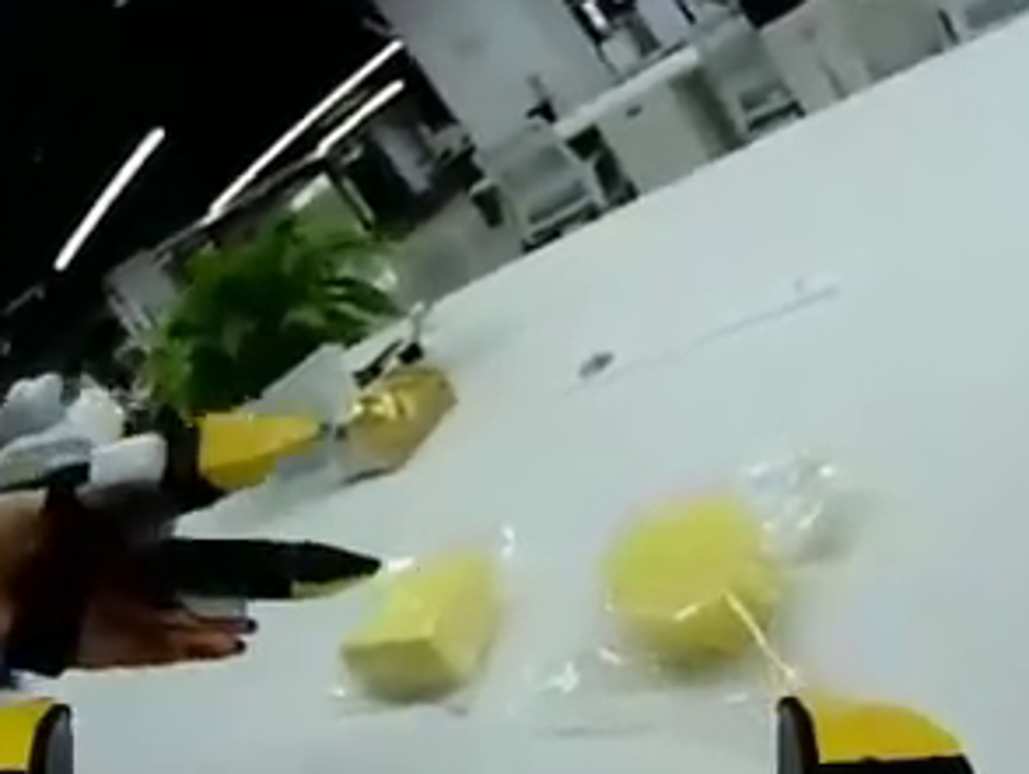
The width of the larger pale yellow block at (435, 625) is 8cm.
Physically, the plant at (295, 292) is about 36cm in length.
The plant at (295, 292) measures 17cm across.
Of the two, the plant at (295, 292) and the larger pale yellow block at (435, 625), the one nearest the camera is the larger pale yellow block.
